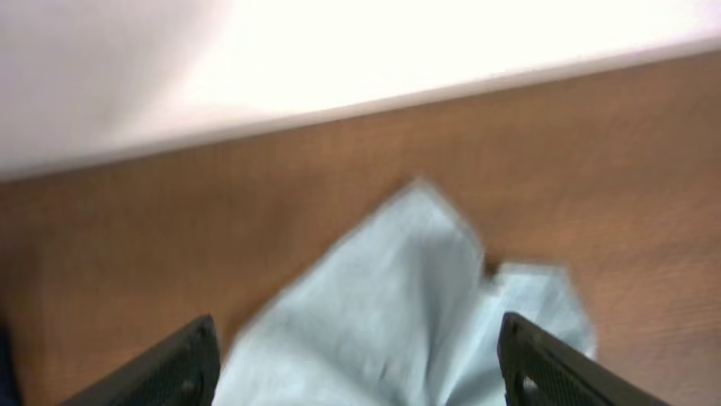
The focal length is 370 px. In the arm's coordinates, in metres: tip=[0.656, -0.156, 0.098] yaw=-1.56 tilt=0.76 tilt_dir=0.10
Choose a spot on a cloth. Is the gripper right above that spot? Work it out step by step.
Cloth: pixel (374, 336)
Spot straight below the gripper: (375, 324)
Gap right in the image ≈ 0.000 m
Gap up in the image ≈ -0.006 m
Image right, in the arm's axes = (cos(yaw), sin(yaw)) = (cos(-1.56), sin(-1.56)) = (0.011, -1.000)
Image up, in the arm's axes = (-sin(yaw), cos(yaw)) = (1.000, 0.011)
Move = gap right * image right + gap up * image up = 0.000 * (0.011, -1.000) + (-0.006) * (1.000, 0.011) = (-0.006, 0.000) m
New position = tip + move = (0.656, -0.156) + (-0.006, 0.000) = (0.650, -0.156) m
Length of the move = sqrt((-0.006)^2 + 0.000^2) = 0.006 m
Lined up (within 0.02 m)? 0.006 < 0.02, so yes
